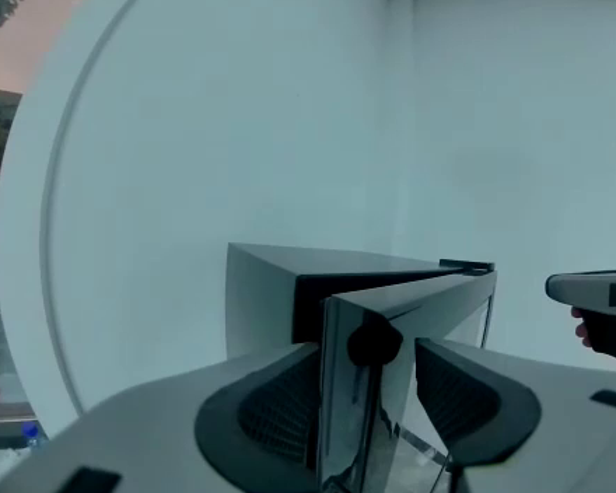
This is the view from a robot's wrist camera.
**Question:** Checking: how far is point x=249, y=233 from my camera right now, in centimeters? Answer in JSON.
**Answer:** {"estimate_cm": 51.9}

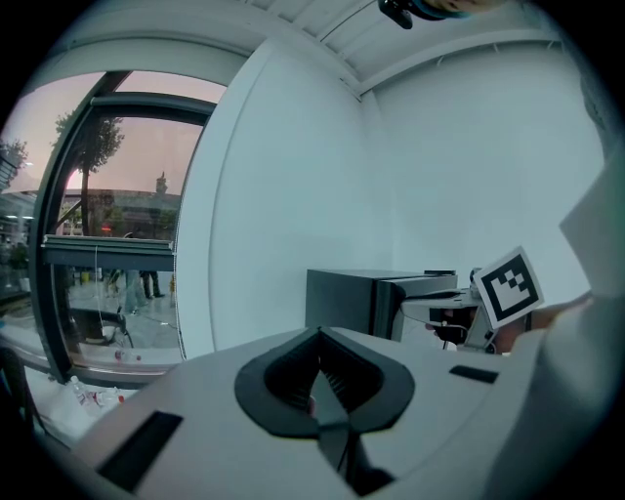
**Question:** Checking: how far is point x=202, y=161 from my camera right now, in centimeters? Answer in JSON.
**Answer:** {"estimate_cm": 37.7}

